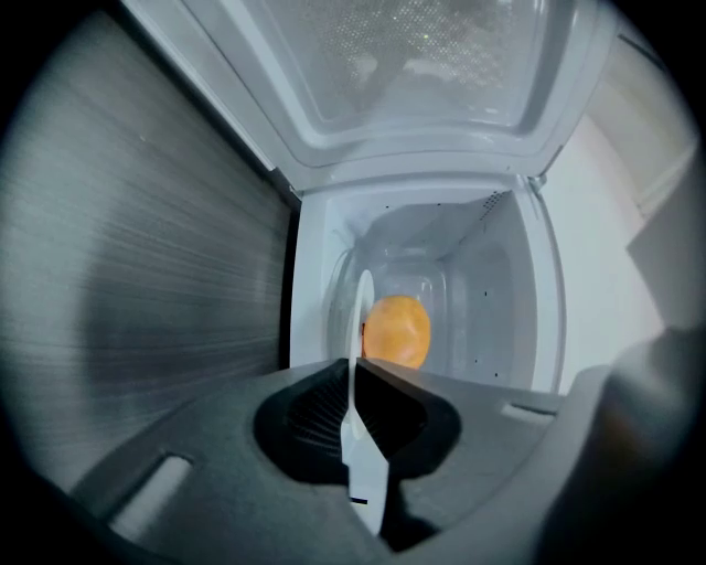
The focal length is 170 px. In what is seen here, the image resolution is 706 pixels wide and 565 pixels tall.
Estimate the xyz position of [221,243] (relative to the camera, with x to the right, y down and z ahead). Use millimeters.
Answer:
(-90, -24, 95)

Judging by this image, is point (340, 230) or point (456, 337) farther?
point (456, 337)

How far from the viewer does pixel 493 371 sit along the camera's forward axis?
0.174 metres

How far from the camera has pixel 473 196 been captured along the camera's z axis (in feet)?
0.428

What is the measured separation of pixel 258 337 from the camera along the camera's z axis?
12.5 centimetres

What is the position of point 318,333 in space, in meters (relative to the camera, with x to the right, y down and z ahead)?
(-0.029, 0.046, 0.134)

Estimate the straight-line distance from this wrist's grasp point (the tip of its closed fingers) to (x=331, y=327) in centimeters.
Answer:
4.8

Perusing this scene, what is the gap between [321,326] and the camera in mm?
136

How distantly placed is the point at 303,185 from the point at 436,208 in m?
0.141

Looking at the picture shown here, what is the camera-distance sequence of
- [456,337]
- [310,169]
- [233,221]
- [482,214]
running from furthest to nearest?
[456,337] > [482,214] > [310,169] > [233,221]

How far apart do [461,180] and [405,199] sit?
0.056 m

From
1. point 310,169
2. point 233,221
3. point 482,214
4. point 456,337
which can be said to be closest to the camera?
point 233,221

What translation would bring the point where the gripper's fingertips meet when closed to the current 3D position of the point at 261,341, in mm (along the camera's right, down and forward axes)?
(-86, 1, 19)

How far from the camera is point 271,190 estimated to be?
14.0 centimetres

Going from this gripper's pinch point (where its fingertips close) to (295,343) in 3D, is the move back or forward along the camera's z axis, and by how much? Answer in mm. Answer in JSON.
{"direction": "forward", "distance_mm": 25}

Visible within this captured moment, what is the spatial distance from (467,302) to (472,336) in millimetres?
60

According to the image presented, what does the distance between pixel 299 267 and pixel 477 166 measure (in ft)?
0.578

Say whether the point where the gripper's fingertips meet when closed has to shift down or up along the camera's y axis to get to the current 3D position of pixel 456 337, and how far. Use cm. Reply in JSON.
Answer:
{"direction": "down", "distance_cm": 6.8}

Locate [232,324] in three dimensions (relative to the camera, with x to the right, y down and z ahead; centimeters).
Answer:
(-8.7, 3.3, 10.3)

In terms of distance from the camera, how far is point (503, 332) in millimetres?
162

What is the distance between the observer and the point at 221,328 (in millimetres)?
93

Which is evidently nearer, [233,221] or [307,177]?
[233,221]

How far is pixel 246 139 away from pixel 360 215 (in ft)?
0.446

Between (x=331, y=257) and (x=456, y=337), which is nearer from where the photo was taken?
(x=331, y=257)

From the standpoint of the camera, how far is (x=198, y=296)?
0.261 feet

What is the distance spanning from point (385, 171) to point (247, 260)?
135 millimetres

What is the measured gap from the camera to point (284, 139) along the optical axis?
0.094m
